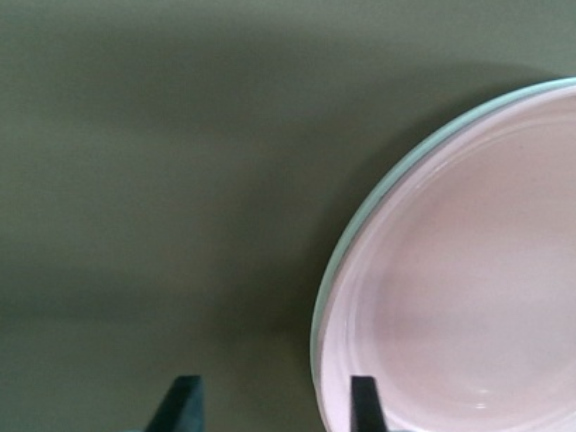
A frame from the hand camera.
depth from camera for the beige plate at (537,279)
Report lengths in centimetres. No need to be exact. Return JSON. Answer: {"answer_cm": 23}
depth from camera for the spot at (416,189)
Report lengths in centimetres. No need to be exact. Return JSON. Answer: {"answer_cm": 20}
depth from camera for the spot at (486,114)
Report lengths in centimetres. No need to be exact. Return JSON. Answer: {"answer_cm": 18}
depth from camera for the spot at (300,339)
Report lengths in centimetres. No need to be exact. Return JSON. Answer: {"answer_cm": 23}
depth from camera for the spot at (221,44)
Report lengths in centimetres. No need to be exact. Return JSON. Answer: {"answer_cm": 18}
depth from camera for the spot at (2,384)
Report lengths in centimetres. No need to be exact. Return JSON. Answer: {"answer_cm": 22}
